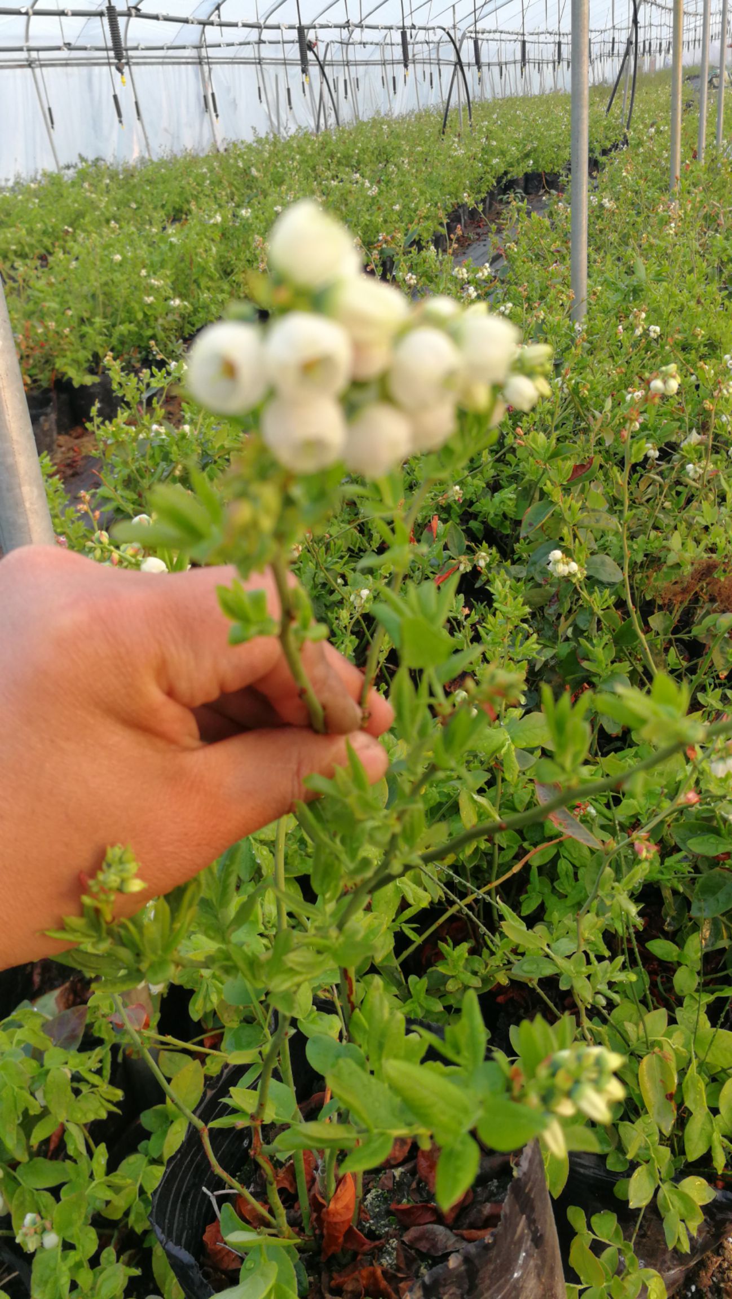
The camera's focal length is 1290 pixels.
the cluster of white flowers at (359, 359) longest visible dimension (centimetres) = 6.0
